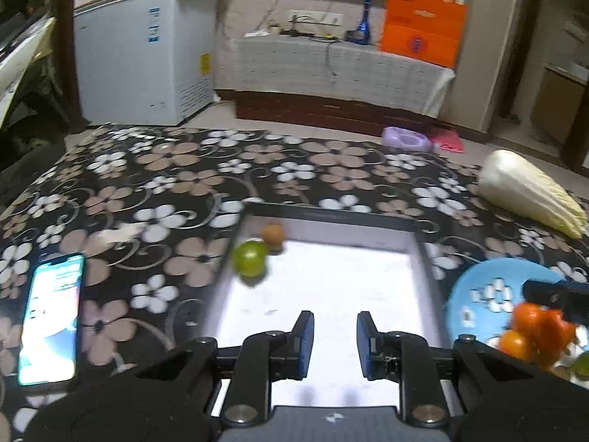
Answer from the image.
6 cm wide hole, the green fruit @ column 250, row 257 pass or not -> Yep.
What's the range from the camera to the plate? -> 28.8 cm.
